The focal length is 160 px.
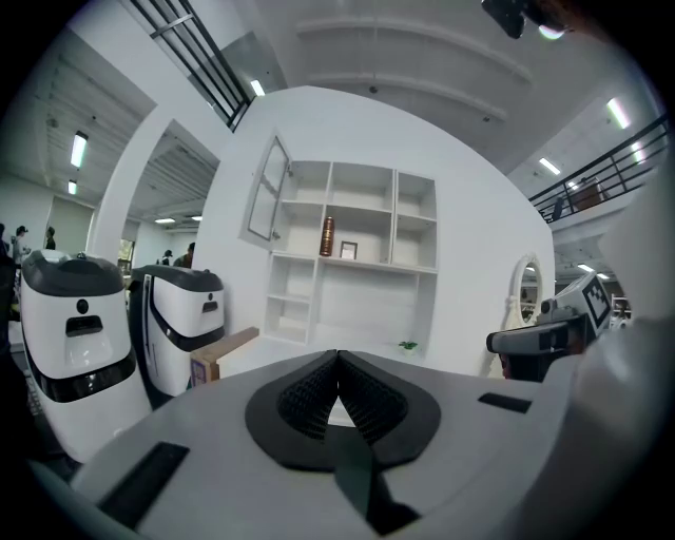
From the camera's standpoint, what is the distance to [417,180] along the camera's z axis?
0.922 m

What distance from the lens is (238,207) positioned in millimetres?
1306

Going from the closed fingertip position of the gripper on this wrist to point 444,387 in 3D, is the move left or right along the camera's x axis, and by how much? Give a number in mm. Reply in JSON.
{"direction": "right", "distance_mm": 35}

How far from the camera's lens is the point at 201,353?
61.6 cm

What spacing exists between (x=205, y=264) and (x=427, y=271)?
185.6 centimetres

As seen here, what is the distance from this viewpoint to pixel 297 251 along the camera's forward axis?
1124 millimetres

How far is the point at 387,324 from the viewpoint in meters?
1.082

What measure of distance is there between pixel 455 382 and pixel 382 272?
3.635 feet

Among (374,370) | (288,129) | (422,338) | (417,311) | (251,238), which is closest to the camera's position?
(374,370)

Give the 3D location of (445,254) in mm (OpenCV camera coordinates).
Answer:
(831, -129, 1070)

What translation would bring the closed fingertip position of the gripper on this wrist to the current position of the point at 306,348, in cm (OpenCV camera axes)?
(-17.0, 36.6, 69.7)

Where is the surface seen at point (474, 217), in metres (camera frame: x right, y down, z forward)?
(1.174, -0.460, 1.070)

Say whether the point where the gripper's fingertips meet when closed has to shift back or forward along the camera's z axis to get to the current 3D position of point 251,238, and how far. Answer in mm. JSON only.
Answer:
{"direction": "forward", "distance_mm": 567}

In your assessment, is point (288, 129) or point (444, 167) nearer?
point (444, 167)

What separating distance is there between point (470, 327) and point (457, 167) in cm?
143.7

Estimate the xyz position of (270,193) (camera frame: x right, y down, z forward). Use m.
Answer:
(-0.355, -0.422, 0.773)

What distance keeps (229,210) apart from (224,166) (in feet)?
2.174

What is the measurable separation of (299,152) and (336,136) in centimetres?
39.3

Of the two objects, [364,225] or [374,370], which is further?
[364,225]

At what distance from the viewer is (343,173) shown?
1008 millimetres

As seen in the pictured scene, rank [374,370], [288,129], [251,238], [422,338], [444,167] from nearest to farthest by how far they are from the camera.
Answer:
[374,370] → [251,238] → [422,338] → [444,167] → [288,129]

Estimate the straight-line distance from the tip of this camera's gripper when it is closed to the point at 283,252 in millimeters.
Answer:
850

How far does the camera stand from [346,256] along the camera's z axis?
3.560 ft

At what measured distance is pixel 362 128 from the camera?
1.236m

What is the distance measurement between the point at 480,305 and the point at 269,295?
156.0 cm

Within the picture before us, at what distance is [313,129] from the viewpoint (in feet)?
4.190

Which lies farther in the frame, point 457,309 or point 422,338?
point 457,309
